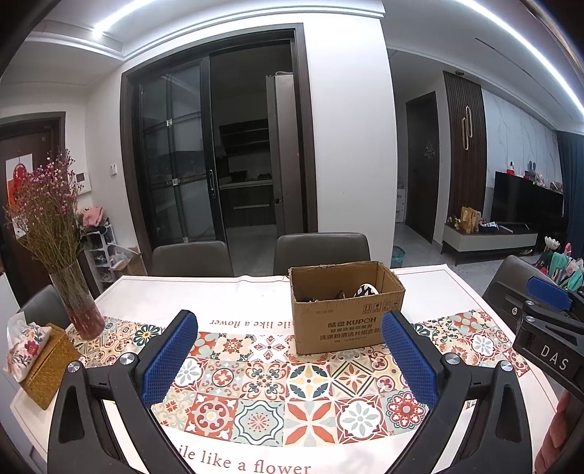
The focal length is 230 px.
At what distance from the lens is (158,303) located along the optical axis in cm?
66.4

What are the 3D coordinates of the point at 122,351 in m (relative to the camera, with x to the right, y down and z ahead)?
(-0.461, 0.286, 0.441)

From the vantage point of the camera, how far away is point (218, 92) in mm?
2732

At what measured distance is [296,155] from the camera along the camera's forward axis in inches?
60.04

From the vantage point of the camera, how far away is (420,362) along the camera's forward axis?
64 millimetres

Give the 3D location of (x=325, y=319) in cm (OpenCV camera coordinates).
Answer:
(7.1, 14.0, 41.8)

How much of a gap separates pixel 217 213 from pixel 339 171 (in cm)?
95.4

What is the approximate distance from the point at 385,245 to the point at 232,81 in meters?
3.019

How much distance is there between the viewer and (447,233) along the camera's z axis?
219.3cm

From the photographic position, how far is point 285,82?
1351 mm

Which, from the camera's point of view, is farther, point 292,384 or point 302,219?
point 302,219

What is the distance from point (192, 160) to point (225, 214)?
6.730ft

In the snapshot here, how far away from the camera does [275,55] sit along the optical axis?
1.988 metres

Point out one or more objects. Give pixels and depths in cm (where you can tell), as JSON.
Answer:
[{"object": "woven tissue box", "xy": [47, 361]}, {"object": "open cardboard box", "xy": [347, 309], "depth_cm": 41.0}]

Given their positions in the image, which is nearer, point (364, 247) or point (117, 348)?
point (117, 348)

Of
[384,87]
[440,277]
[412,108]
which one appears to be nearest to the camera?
[440,277]

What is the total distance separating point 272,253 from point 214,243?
1.871 metres

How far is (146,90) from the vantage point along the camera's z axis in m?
1.256
